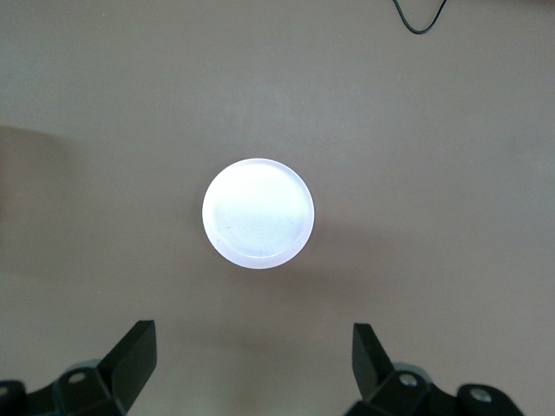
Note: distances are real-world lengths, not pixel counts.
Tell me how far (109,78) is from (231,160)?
0.796ft

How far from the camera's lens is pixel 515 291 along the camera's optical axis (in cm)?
58.3

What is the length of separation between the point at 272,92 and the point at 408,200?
0.290 metres

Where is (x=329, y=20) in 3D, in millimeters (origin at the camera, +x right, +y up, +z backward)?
(80, 301, -530)

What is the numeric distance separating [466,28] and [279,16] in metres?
0.296

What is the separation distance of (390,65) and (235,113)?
0.263 meters

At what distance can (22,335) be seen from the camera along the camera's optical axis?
61.9 cm

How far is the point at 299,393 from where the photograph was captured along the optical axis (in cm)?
62.2

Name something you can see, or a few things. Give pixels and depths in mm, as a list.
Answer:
- pink plate (257,212): 572 mm

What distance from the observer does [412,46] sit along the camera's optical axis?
1.747 ft

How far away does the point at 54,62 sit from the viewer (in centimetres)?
54.9

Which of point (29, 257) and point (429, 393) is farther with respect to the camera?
point (29, 257)

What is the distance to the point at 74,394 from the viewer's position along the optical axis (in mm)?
98

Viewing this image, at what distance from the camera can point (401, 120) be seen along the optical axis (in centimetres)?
54.9

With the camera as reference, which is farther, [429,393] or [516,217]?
[516,217]

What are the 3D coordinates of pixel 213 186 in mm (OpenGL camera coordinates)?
(-110, 38, -559)

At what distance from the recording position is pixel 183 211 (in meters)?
0.579
